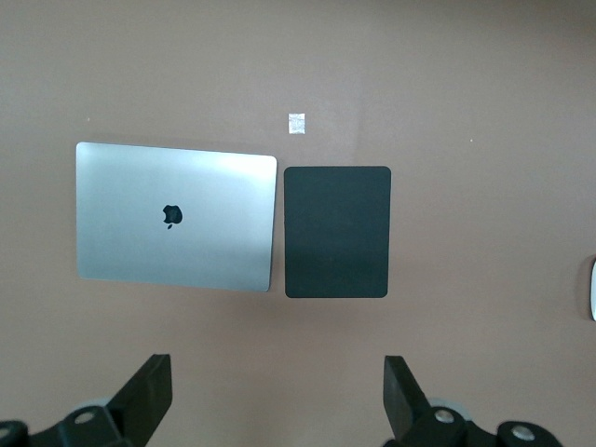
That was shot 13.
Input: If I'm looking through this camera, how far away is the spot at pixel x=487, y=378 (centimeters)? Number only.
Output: 59.6
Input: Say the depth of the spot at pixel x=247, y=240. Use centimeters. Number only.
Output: 55.6
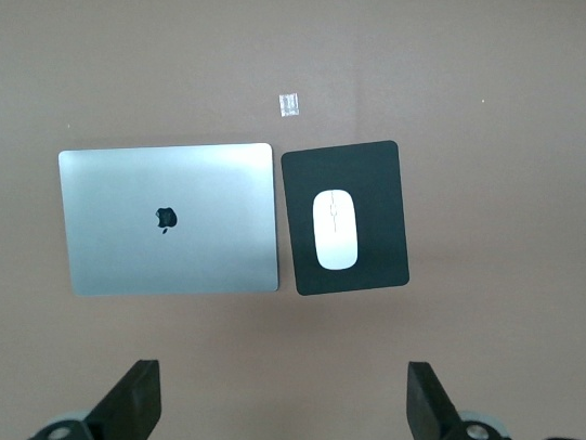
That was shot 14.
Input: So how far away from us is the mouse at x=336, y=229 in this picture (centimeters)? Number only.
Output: 59.4
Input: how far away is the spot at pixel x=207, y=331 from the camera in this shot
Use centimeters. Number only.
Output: 63.1
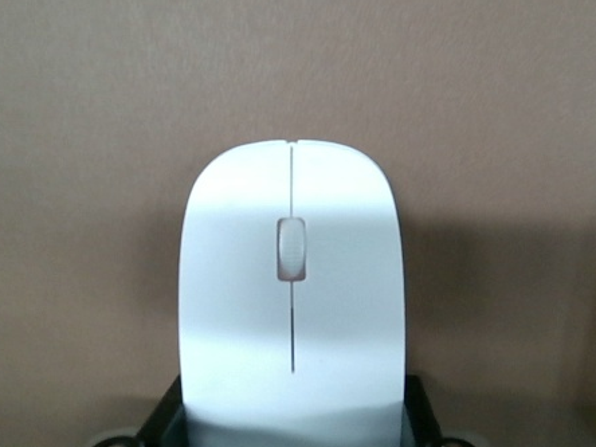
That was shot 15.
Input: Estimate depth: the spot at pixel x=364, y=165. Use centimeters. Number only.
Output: 13.9
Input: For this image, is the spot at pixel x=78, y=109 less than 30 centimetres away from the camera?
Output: Yes.
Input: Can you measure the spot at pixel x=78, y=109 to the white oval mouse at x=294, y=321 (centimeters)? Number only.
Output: 8.6
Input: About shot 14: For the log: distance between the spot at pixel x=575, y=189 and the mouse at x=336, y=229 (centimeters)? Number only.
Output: 33.8
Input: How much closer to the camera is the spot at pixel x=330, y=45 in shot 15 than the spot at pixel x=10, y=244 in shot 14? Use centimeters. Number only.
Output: 49.0
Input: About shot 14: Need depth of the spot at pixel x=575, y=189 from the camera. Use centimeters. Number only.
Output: 56.4
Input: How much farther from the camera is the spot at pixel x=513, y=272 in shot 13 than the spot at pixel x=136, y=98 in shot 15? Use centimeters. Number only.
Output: 42.2
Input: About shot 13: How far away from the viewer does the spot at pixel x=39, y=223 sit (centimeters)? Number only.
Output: 56.3
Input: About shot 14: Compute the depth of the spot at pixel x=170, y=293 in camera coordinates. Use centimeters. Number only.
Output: 62.0
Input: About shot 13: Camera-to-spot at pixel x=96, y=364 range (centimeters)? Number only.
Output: 59.4
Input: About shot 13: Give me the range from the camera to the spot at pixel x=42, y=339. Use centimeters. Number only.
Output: 58.9
